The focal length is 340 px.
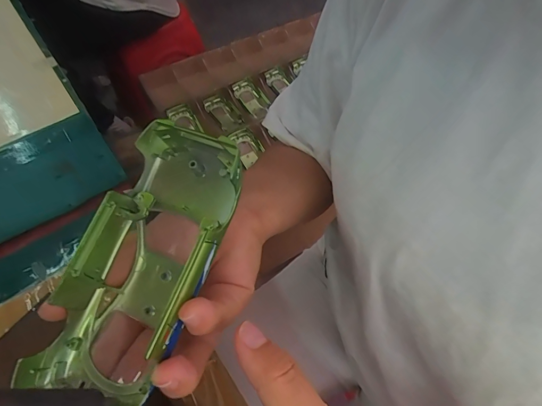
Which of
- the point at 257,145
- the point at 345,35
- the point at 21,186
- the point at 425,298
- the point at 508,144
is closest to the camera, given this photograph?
the point at 508,144

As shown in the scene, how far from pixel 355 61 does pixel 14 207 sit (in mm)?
294

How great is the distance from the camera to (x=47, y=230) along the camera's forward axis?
0.27 metres

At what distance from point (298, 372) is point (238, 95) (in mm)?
731

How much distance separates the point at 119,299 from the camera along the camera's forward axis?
0.17 meters

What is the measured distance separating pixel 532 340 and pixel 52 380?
8.39 inches

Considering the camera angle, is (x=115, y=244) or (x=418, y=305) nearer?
(x=115, y=244)

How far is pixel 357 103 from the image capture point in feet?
0.76

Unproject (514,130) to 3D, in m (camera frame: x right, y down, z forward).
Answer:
(0.111, -0.033, 0.157)

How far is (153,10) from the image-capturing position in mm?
907

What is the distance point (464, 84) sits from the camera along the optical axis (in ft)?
0.56

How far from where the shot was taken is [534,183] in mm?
155

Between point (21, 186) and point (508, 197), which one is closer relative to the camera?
point (508, 197)

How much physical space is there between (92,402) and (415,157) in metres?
0.19

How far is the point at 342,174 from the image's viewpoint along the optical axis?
0.26m

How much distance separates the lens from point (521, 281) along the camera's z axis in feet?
0.53

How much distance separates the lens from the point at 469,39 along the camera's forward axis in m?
0.17

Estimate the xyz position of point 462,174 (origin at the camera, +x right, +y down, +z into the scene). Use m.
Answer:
(0.098, -0.015, 0.176)

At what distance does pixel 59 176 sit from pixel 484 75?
0.33 m

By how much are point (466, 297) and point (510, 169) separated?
68mm

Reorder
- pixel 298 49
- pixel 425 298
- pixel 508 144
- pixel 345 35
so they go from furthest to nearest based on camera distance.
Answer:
pixel 298 49, pixel 345 35, pixel 425 298, pixel 508 144

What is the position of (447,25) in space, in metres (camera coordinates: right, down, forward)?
(0.091, -0.092, 0.178)
